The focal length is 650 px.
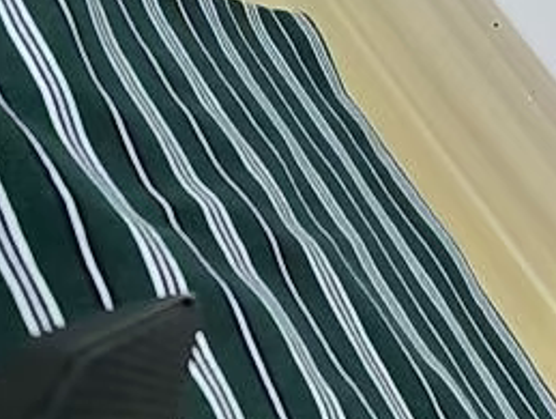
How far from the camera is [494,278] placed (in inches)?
14.42

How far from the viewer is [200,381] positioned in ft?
0.61

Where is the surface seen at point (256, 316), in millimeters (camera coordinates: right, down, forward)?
(-7, 37, 222)

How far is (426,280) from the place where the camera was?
320 mm

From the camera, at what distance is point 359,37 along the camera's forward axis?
44.9 cm

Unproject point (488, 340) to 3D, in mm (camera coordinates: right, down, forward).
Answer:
(108, 67, 323)

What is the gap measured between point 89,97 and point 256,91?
0.10m

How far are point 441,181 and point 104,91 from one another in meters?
0.23

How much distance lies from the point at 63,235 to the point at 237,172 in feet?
0.34

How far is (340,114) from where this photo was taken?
0.37m

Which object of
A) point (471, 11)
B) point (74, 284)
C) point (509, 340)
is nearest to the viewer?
point (74, 284)

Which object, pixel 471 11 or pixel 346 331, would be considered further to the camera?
pixel 471 11

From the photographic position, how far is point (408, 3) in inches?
21.84

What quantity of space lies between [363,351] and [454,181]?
0.19 meters

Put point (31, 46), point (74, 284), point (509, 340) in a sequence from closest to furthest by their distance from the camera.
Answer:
point (74, 284), point (31, 46), point (509, 340)

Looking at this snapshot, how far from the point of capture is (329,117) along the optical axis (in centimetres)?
36.3

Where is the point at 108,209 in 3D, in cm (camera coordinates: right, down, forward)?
(-5.1, 0.0, 20.1)

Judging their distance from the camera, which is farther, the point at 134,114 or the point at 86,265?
the point at 134,114

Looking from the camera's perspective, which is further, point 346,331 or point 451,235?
point 451,235

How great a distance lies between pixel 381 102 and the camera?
41.8cm

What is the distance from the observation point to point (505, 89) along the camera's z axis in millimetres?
591

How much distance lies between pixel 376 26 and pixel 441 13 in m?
0.14

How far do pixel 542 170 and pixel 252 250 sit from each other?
1.158ft
